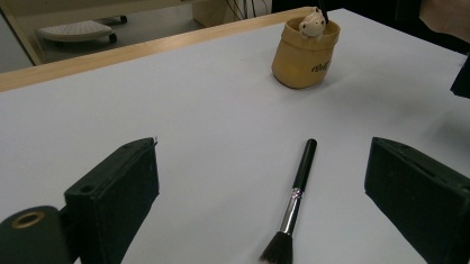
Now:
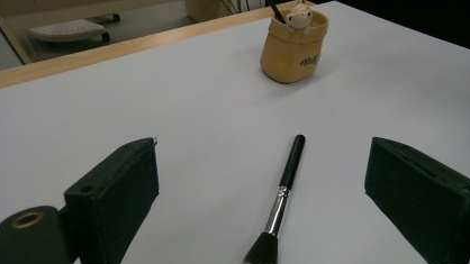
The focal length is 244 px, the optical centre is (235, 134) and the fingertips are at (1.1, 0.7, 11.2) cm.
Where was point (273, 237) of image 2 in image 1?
[288, 237]
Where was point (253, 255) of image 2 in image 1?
[270, 253]
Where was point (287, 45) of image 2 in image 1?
[299, 52]
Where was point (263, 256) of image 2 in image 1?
[280, 254]
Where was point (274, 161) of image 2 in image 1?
[287, 164]
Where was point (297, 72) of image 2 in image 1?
[308, 78]
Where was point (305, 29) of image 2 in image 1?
[318, 37]
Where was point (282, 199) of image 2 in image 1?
[296, 200]
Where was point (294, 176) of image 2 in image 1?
[306, 179]
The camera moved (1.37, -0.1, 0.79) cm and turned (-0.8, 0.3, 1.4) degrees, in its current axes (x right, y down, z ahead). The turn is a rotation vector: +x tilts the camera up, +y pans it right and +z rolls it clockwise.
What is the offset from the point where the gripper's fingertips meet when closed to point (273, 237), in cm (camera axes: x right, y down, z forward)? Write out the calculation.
Same point in image 1: (288, 237)
Lens distortion: small
Corrected for the turn = (288, 237) rotated by (0.8, -0.3, -1.4) degrees = (289, 232)
Parallax in x = 289 − 273 = 16 px
Pixels from centre = 289 − 235 = 54 px
Depth = (focal length × move right − pixels from centre × move ahead) / parallax = (244 × 1.37 − 54 × 0.79) / 16 = (334.28 − 42.66) / 16 = 291.62 / 16 = 18.2 cm
Right of the camera = (x − centre x) × depth / focal length = (273 − 235) × 18.2 / 244 = 2.8 cm
Down from the camera = (y − centre y) × depth / focal length = (237 − 134) × 18.2 / 244 = 7.7 cm
From the fingertips = (right, down, depth) − fingertips = (2.8, 7.7, 18.2) − (1.1, 0.7, 11.2) = (1.7, 7.0, 7.0) cm
Between the fingers? no
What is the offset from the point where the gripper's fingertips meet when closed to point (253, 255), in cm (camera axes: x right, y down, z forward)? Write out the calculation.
Same point in image 1: (270, 253)
Lens distortion: small
Corrected for the turn = (270, 253) rotated by (0.8, -0.3, -1.4) degrees = (271, 248)
Parallax in x = 271 − 253 = 18 px
Pixels from centre = 271 − 235 = 36 px
Depth = (focal length × move right − pixels from centre × move ahead) / parallax = (244 × 1.37 − 36 × 0.79) / 18 = (334.28 − 28.44) / 18 = 305.84 / 18 = 17.0 cm
Right of the camera = (x − centre x) × depth / focal length = (253 − 235) × 17.0 / 244 = 1.3 cm
Down from the camera = (y − centre y) × depth / focal length = (255 − 134) × 17.0 / 244 = 8.4 cm
From the fingertips = (right, down, depth) − fingertips = (1.3, 8.4, 17.0) − (1.1, 0.7, 11.2) = (0.2, 7.7, 5.8) cm
Between the fingers? no
